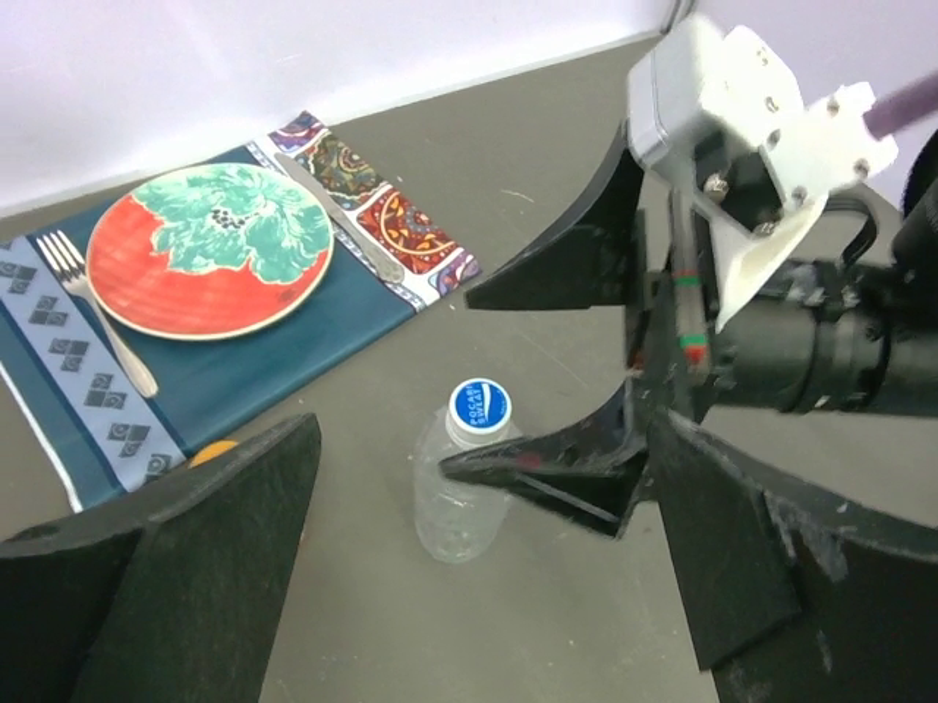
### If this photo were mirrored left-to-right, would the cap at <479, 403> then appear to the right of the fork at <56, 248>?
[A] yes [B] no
B

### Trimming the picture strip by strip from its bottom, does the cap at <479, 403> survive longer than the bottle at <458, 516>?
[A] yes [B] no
A

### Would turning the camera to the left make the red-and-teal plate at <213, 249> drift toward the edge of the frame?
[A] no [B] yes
A

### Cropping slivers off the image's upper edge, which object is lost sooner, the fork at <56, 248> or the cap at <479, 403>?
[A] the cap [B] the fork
B

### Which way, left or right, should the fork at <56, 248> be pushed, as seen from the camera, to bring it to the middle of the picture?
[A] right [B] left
A

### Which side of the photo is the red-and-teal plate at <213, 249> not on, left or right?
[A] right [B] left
A

